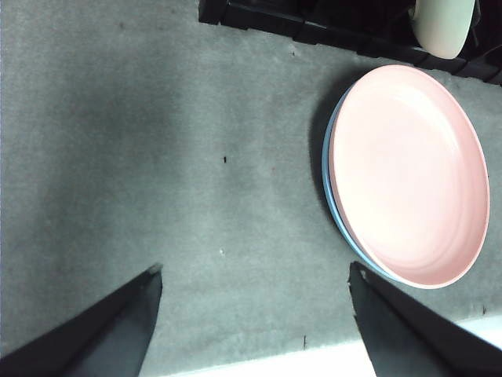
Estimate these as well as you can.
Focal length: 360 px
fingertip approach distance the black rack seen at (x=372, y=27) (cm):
26.8
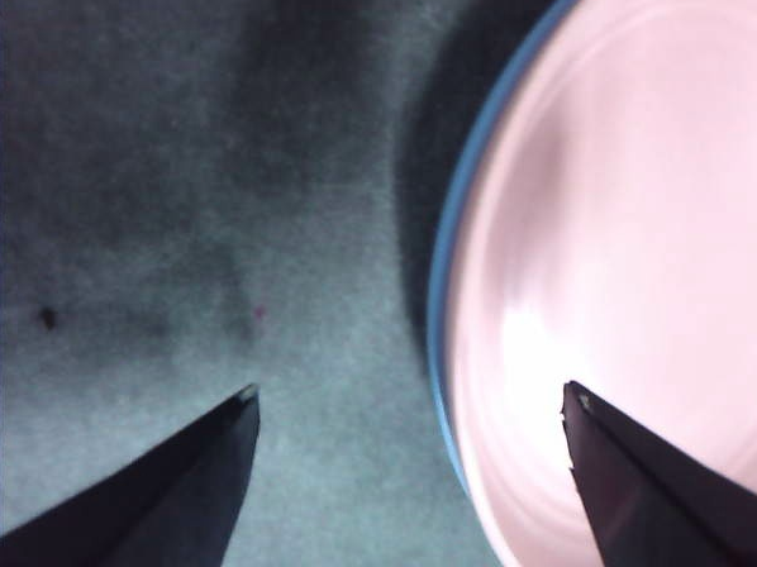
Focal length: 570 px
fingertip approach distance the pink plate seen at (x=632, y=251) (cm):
5.9
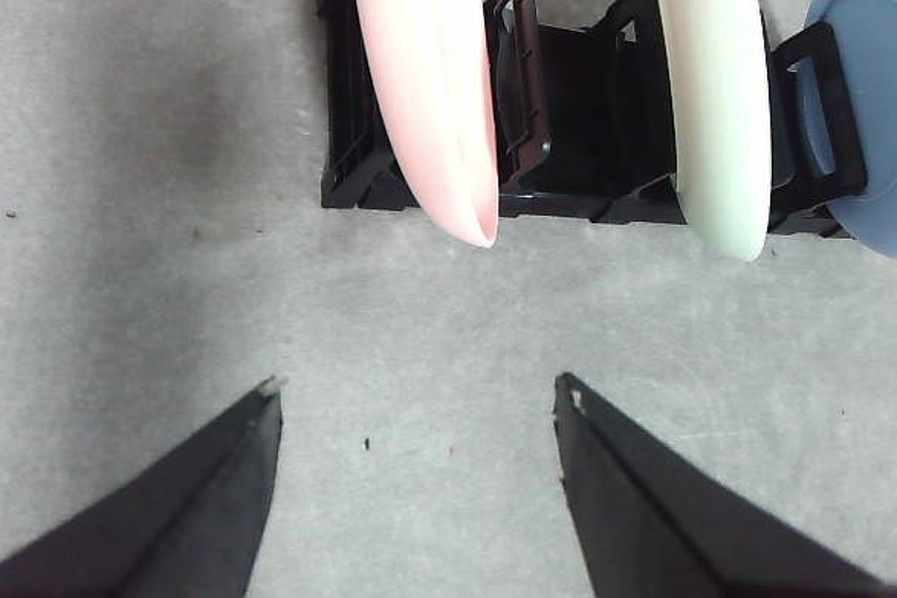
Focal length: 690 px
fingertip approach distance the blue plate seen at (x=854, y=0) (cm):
31.3
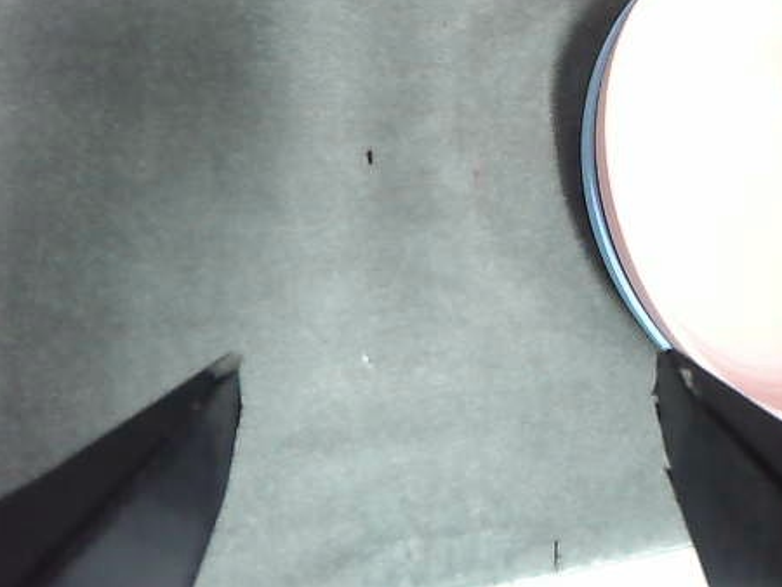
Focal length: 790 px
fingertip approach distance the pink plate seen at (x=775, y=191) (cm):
22.7
